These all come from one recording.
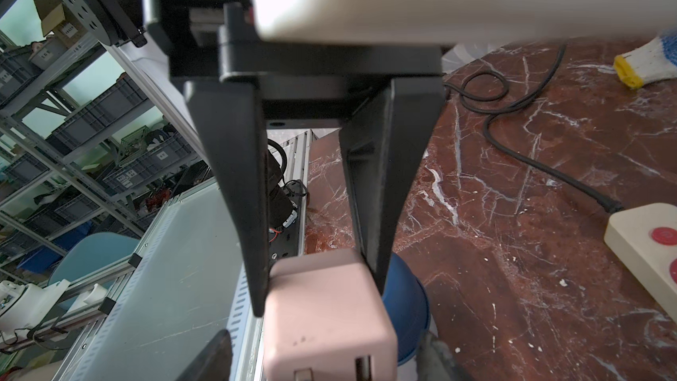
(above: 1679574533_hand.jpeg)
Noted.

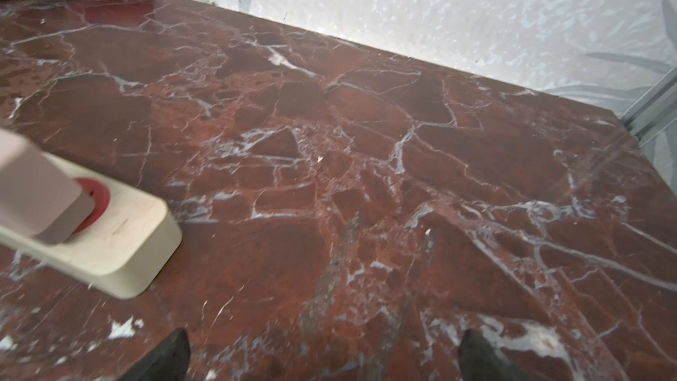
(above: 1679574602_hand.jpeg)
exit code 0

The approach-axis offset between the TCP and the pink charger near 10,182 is 29 millimeters.
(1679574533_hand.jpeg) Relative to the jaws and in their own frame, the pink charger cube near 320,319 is 1 millimeter to the left, 16 millimeters up and 4 millimeters back.
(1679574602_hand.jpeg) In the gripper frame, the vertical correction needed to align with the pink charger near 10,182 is 43 millimeters up.
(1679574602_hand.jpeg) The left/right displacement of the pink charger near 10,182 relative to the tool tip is 120 millimeters to the left.
